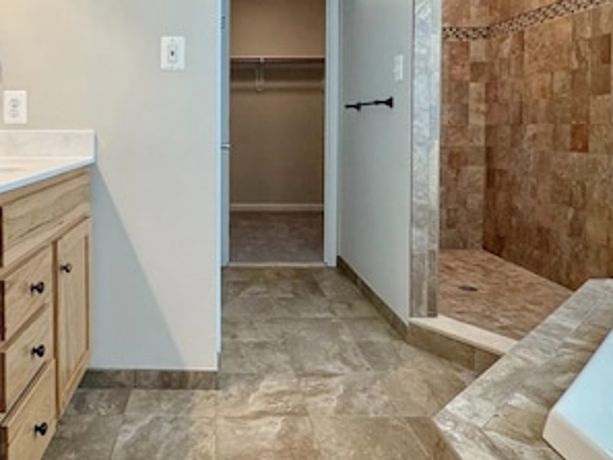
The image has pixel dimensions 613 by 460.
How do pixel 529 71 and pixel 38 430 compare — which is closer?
pixel 38 430

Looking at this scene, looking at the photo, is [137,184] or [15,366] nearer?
[15,366]

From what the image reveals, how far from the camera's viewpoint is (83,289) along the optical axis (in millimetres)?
1672

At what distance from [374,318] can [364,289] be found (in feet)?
1.05

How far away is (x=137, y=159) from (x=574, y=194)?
8.22 ft

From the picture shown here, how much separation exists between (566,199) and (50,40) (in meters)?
2.91

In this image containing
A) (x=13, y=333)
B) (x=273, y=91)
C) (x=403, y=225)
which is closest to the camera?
(x=13, y=333)

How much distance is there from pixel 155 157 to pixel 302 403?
104cm

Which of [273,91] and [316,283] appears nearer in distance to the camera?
[316,283]

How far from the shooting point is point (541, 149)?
11.2ft

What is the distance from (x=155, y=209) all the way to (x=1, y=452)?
3.10ft

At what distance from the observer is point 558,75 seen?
3.18 meters

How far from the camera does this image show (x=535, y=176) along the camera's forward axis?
3.47m

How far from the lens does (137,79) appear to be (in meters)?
1.71

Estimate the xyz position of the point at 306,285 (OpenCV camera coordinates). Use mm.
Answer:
(-53, 308, 3277)

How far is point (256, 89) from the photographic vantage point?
553cm

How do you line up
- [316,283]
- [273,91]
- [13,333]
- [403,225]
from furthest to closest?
[273,91] → [316,283] → [403,225] → [13,333]

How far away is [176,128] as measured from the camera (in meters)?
1.78

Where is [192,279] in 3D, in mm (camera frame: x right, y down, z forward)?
(-459, 175, 1931)

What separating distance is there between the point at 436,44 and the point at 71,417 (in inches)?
82.1

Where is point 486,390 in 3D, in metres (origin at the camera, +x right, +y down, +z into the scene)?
(0.29, 0.27, 1.04)

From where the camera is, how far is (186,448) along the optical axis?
5.47ft

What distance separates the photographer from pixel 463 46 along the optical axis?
3754 mm
